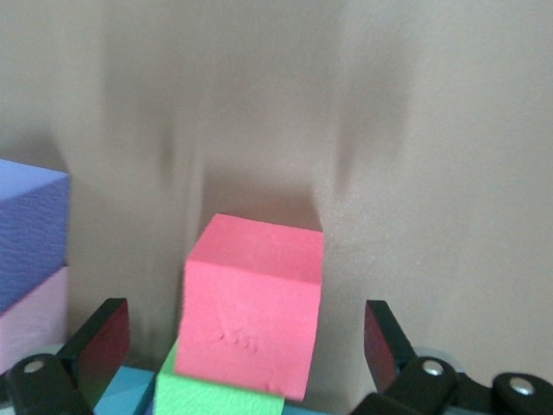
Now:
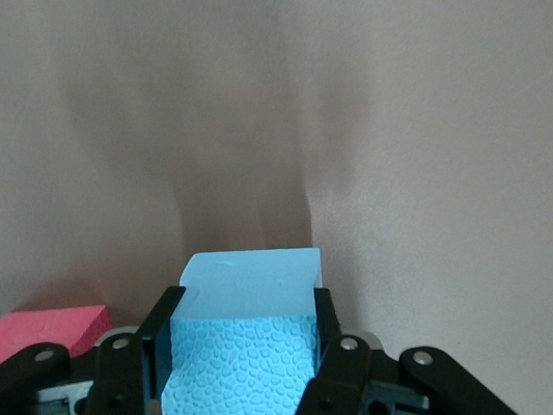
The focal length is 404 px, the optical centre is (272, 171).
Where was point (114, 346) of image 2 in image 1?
on the gripper
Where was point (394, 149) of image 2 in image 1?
out of view
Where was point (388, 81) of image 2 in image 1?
out of view
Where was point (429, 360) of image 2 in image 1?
on the gripper
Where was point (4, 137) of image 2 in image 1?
[302, 35]
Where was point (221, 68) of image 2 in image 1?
[552, 34]
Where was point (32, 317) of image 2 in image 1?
[249, 224]
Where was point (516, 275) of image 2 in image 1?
out of view
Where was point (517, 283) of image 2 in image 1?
out of view
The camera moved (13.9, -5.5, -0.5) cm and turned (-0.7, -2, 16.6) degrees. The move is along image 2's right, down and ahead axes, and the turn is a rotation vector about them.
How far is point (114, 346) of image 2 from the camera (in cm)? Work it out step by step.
Match in image 1: it moves with the camera, so can't triangulate
Depth ≈ 11.4 cm
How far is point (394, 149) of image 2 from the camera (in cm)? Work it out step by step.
Match in image 1: out of view, so can't triangulate
Depth ≈ 19.4 cm
